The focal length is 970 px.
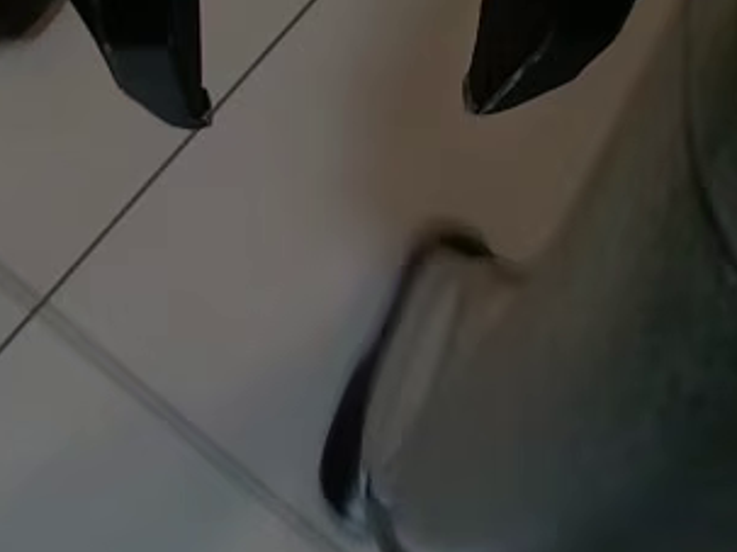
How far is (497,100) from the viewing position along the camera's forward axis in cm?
11.3

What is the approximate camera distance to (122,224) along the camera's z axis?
60.0 centimetres

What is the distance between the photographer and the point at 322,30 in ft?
2.09

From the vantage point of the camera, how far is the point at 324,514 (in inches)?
23.54

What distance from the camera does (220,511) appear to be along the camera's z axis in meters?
0.58

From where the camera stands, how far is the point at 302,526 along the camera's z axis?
58.3 cm
